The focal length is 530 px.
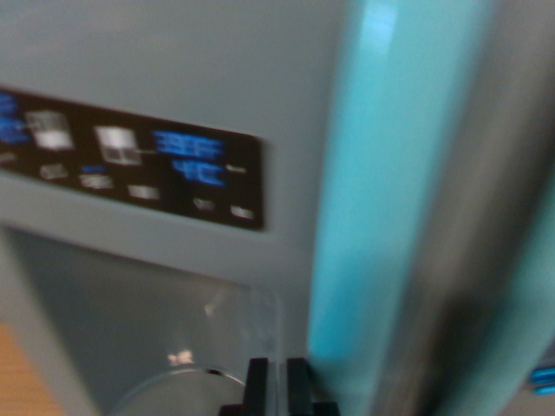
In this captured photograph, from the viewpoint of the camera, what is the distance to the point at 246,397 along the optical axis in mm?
124

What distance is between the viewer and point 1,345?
0.511 metres

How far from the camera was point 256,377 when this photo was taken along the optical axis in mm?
137

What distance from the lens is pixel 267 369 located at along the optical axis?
0.469ft

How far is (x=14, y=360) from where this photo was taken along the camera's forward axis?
1.641 feet

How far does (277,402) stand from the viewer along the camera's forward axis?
124 millimetres
